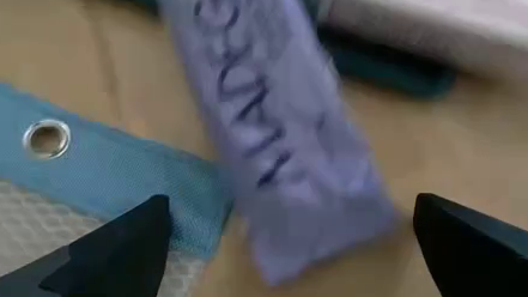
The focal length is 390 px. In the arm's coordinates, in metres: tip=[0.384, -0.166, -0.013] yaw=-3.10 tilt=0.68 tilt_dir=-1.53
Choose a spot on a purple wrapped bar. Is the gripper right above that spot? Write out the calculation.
Purple wrapped bar: pixel (272, 134)
Going straight down, the gripper lands at: (298, 212)
Offset right in the image ≈ -0.007 m
Offset up in the image ≈ 0.014 m
Image right, in the arm's axes = (cos(yaw), sin(yaw)) = (cos(-3.10), sin(-3.10)) = (-0.999, -0.042)
Image up, in the arm's axes = (-sin(yaw), cos(yaw)) = (0.042, -0.999)
Move = offset right × image right + offset up × image up = -0.007 × (-0.999, -0.042) + 0.014 × (0.042, -0.999) = (0.008, -0.014) m
New position = tip + move = (0.384, -0.166) + (0.008, -0.014) = (0.392, -0.180) m
Distance to move = √(0.008² + (-0.014)²) = 0.016 m
Lined up (within 0.02 m)? 0.016 < 0.02, so yes
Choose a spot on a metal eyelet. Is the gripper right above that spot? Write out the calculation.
Metal eyelet: pixel (44, 139)
Going straight down, the gripper lands at: (298, 212)
Offset right in the image ≈ -0.072 m
Offset up in the image ≈ 0.020 m
Image right, in the arm's axes = (cos(yaw), sin(yaw)) = (cos(-3.10), sin(-3.10)) = (-0.999, -0.042)
Image up, in the arm's axes = (-sin(yaw), cos(yaw)) = (0.042, -0.999)
Move = offset right × image right + offset up × image up = -0.072 × (-0.999, -0.042) + 0.020 × (0.042, -0.999) = (0.073, -0.017) m
New position = tip + move = (0.384, -0.166) + (0.073, -0.017) = (0.457, -0.183) m
Distance to move = √(0.073² + (-0.017)²) = 0.075 m
Lined up (within 0.02 m)? 0.075 ≥ 0.02, so no
